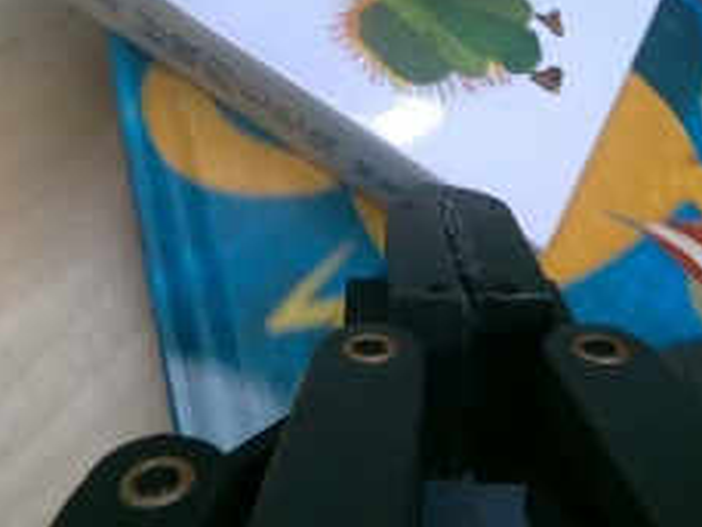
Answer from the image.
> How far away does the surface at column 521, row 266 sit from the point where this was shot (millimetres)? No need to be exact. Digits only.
83
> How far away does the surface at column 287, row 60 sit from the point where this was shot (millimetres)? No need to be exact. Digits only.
100
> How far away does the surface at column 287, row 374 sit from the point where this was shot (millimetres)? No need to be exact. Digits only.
101
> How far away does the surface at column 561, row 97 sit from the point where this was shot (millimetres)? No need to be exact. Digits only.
110
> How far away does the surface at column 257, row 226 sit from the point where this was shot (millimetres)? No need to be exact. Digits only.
109
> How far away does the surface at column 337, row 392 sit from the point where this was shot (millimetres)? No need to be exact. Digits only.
66
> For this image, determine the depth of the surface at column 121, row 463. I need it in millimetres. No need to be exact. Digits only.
62
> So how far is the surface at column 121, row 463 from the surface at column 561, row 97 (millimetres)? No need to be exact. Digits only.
87
